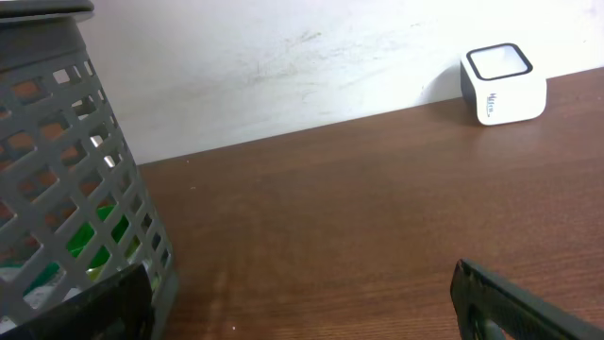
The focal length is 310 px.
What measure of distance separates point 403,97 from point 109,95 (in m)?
0.59

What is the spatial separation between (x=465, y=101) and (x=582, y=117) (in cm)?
16.4

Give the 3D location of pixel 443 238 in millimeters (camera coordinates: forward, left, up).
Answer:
(306, -140, -68)

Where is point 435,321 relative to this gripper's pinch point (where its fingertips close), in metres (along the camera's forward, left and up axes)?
(0.144, -0.105, -0.085)

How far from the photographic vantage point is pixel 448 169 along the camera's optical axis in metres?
0.40

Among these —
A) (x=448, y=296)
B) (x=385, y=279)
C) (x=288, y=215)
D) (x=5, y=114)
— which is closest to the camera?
(x=5, y=114)

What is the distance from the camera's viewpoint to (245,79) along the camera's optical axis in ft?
1.94

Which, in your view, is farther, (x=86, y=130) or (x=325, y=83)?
(x=325, y=83)

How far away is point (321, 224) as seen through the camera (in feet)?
1.22

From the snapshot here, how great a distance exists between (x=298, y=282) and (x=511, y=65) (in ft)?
1.44

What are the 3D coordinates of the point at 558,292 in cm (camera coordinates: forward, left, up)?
(23.5, -19.7, -9.4)

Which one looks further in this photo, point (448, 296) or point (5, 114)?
point (448, 296)

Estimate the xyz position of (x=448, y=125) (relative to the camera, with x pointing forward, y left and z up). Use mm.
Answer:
(496, -236, 74)

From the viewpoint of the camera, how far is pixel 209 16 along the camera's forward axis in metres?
0.54

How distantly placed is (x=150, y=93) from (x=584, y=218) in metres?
0.69

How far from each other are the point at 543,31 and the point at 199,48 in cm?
60.0

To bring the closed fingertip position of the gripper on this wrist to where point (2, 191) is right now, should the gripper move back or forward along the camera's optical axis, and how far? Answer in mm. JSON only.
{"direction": "forward", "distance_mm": 58}

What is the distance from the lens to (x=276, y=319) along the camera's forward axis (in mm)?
277

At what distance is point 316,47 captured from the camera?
55.2 centimetres

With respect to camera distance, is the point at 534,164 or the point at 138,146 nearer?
the point at 534,164

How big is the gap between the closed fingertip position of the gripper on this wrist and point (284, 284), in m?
0.23

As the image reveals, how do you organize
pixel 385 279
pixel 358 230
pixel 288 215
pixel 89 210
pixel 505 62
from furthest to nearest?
pixel 505 62
pixel 288 215
pixel 358 230
pixel 385 279
pixel 89 210

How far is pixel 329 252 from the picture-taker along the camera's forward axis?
0.33 m

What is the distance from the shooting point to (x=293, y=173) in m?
0.49

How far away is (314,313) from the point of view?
0.27 meters

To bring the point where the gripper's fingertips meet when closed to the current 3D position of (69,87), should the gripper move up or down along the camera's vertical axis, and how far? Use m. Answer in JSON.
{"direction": "up", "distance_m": 0.093}

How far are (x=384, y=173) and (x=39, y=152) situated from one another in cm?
36.8
